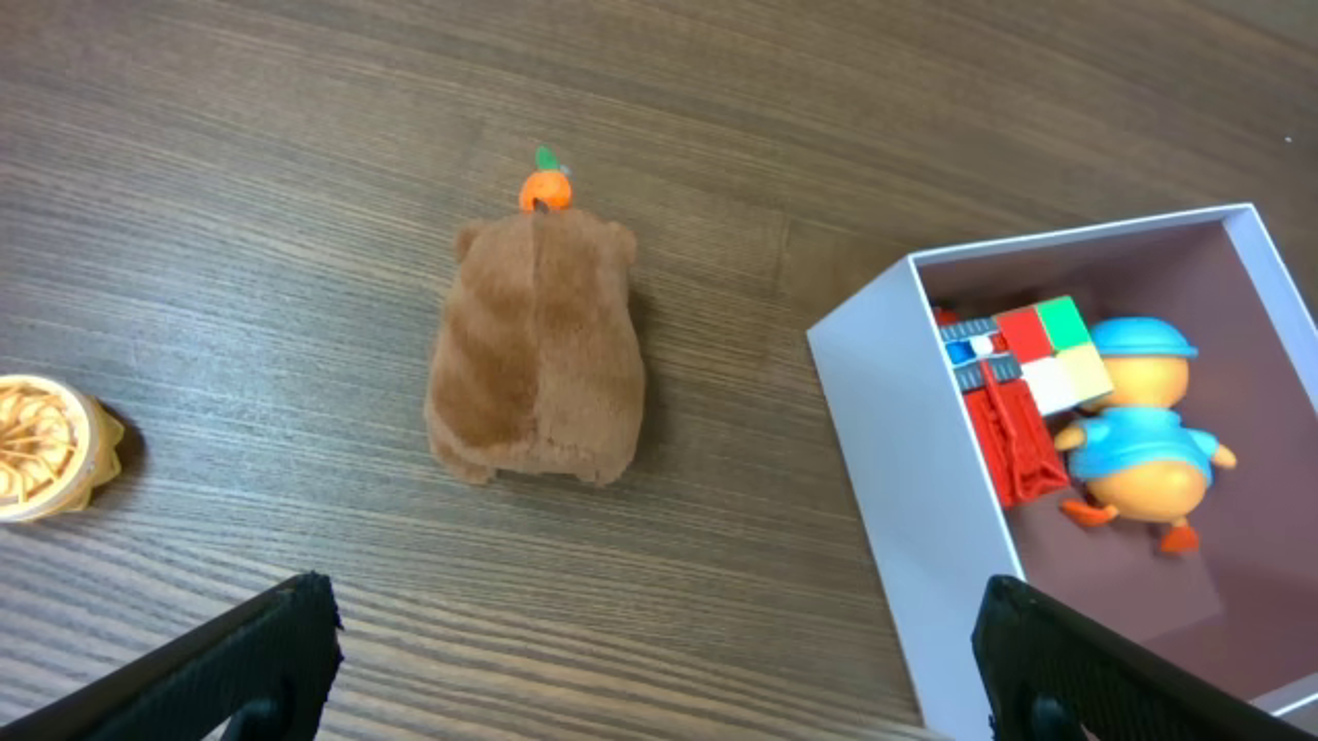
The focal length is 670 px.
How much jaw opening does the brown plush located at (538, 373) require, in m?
0.069 metres
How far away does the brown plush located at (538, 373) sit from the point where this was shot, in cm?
21.6 centimetres
